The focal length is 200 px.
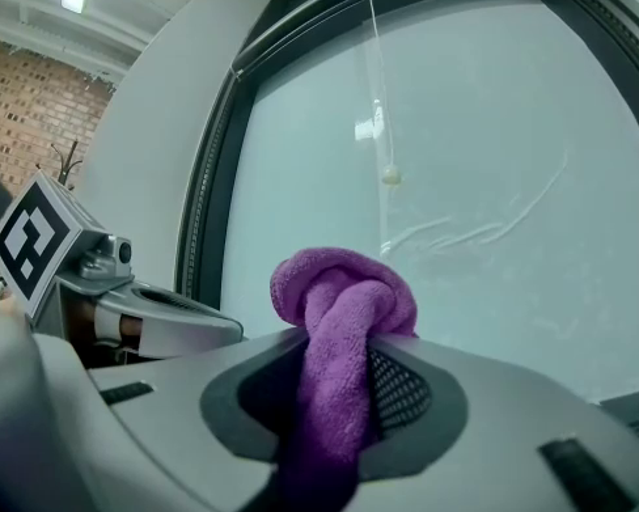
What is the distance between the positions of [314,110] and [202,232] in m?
0.38

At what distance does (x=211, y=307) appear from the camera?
18.22 inches

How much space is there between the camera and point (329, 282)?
4.44 inches

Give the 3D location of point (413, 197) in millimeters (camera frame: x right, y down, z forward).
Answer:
(116, -71, 221)

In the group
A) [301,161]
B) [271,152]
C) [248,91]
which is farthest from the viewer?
[248,91]

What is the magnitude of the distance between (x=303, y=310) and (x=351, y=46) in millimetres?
529

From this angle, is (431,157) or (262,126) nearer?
(431,157)

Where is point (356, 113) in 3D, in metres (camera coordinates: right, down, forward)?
(0.061, -0.240, 0.277)

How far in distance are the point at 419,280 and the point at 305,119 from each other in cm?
37.0

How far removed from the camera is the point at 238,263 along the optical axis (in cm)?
43.7

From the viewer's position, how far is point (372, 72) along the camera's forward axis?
26.0cm

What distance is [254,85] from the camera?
0.48 metres

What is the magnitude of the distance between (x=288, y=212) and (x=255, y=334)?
24.9 cm

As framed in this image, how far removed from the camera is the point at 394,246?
0.763ft

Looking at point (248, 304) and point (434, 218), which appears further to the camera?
point (248, 304)

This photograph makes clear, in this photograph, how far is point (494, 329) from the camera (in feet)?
0.52

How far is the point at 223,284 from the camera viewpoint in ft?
1.56

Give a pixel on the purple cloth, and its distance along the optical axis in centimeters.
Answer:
(339, 331), 9.2 centimeters
